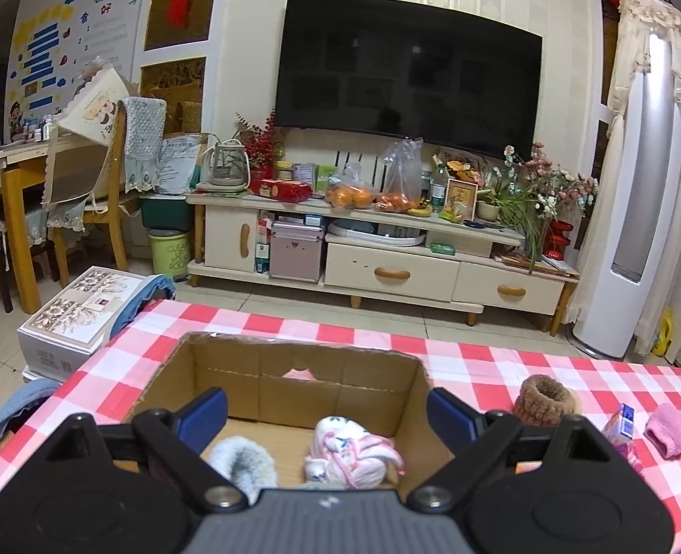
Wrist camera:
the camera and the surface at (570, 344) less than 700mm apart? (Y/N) N
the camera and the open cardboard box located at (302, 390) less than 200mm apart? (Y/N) N
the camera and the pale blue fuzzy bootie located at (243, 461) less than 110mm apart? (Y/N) N
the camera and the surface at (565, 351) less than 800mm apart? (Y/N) N
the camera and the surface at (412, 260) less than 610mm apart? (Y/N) N
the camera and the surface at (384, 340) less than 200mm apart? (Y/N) N
